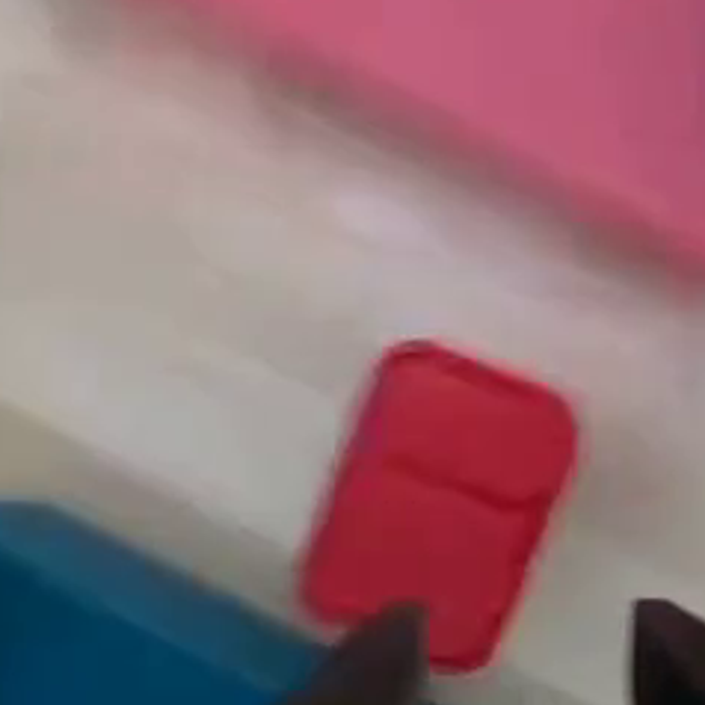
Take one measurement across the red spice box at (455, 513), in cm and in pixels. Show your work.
Real size ~ 4.6 cm
Edges: (336, 465), (537, 546)
Size in the image = sqrt((537 - 336)**2 + (546 - 465)**2) = 217 px
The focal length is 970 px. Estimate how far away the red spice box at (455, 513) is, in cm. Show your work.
Distance from the camera = focal length * real size / size in the image = 970 * 4.6 / 217 = 20.6 cm
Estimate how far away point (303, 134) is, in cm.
28.0
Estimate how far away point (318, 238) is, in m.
0.283
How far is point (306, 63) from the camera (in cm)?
27.8
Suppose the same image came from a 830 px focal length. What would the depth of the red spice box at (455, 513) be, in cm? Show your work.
Distance from the camera = focal length * real size / size in the image = 830 * 4.6 / 217 = 17.6 cm
